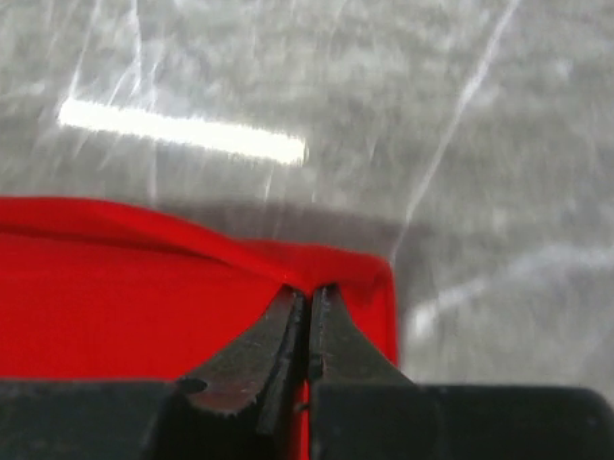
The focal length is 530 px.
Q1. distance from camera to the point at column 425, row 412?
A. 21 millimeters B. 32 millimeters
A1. B.

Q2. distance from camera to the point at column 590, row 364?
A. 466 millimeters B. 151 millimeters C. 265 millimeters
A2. C.

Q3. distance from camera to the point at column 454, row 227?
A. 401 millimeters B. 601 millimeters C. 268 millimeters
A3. C.

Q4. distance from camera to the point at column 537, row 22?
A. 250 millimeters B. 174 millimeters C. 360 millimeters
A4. A.

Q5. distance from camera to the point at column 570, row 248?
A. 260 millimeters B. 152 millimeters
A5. A.

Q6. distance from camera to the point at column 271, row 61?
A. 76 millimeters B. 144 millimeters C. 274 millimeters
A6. C.

